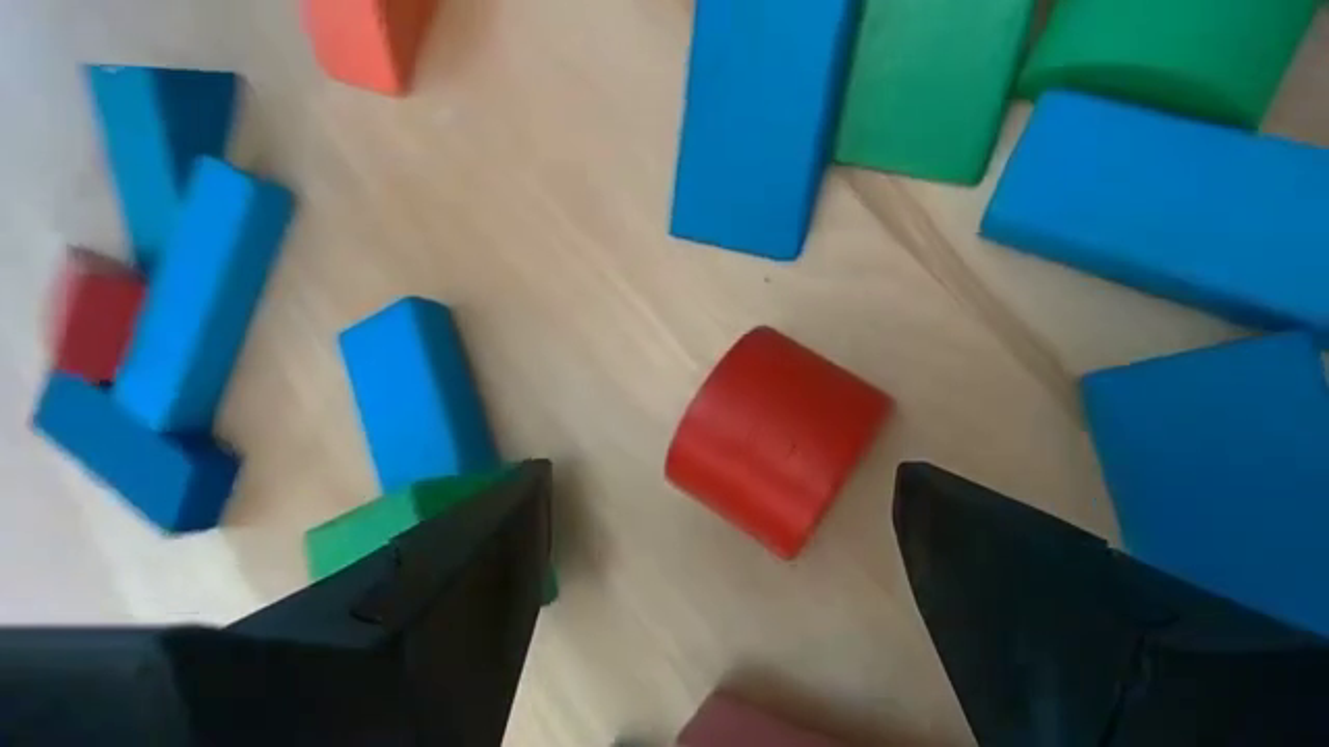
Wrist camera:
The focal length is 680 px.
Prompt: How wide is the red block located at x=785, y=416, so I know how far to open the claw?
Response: 0.030 metres

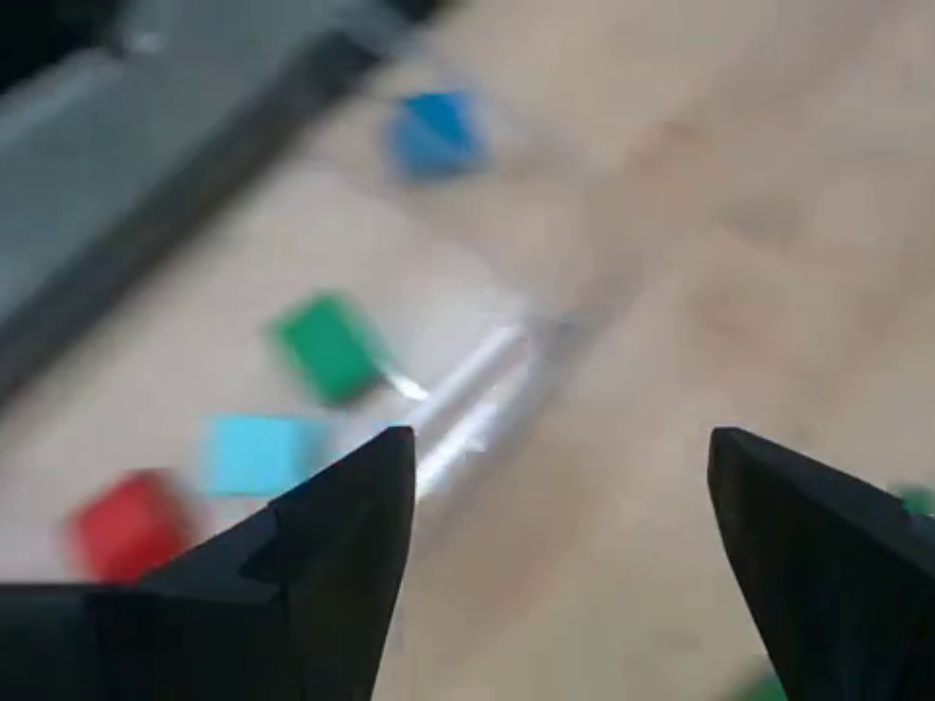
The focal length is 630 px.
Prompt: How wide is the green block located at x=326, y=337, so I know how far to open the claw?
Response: 0.031 metres

